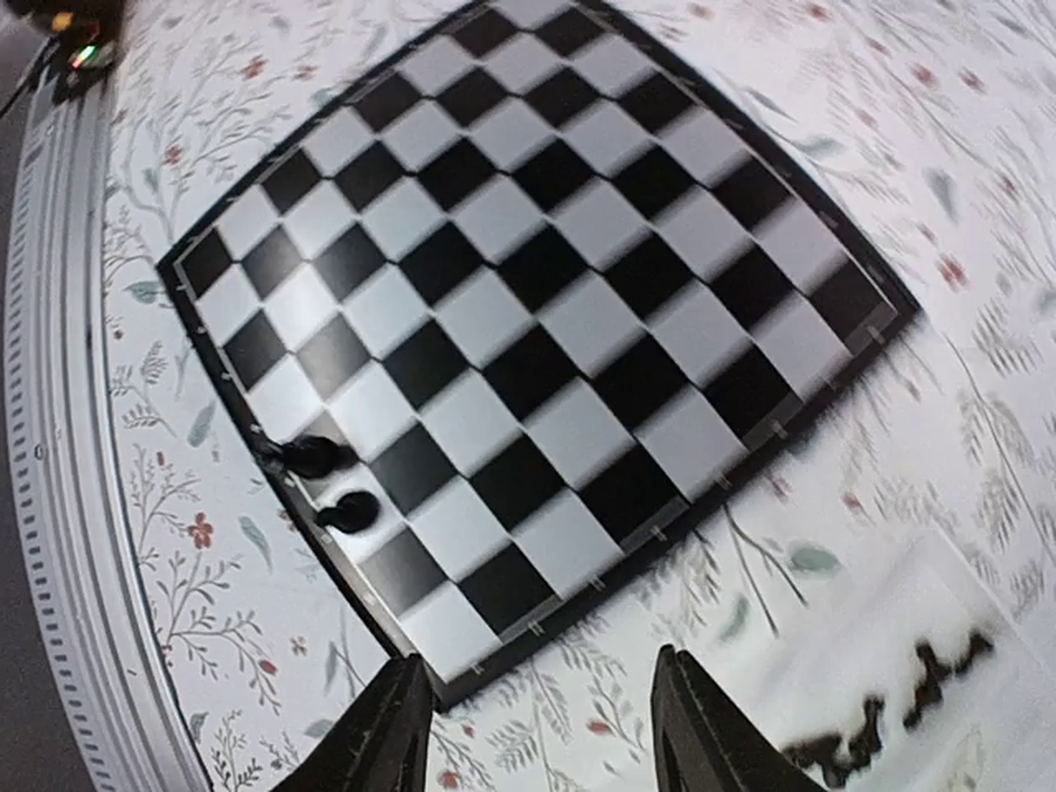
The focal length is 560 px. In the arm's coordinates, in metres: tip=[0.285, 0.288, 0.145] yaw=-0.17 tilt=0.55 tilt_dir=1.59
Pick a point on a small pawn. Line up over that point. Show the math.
Small pawn: pixel (357, 510)
Where the gripper would land: (574, 555)
Error right in the image ≈ -0.089 m
Error up in the image ≈ 0.018 m
Image right, in the arm's axes = (cos(yaw), sin(yaw)) = (cos(-0.17), sin(-0.17)) = (0.986, -0.169)
Image up, in the arm's axes = (-sin(yaw), cos(yaw)) = (0.169, 0.986)
Move = error right * image right + error up * image up = -0.089 * (0.986, -0.169) + 0.018 * (0.169, 0.986) = (-0.085, 0.033) m
New position = tip + move = (0.285, 0.288) + (-0.085, 0.033) = (0.200, 0.321) m
Distance to move = sqrt((-0.085)^2 + 0.033^2) = 0.091 m
Lined up already (within 0.02 m)? 0.091 >= 0.02, so no
